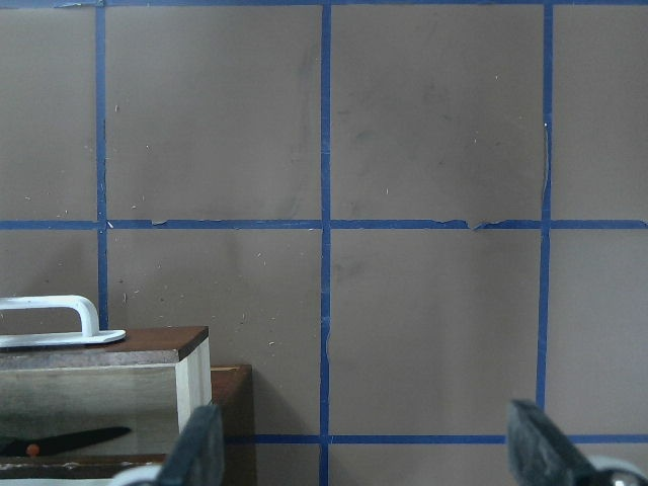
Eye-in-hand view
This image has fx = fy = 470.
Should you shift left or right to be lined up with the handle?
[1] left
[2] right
1
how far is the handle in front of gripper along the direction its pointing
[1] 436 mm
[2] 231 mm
2
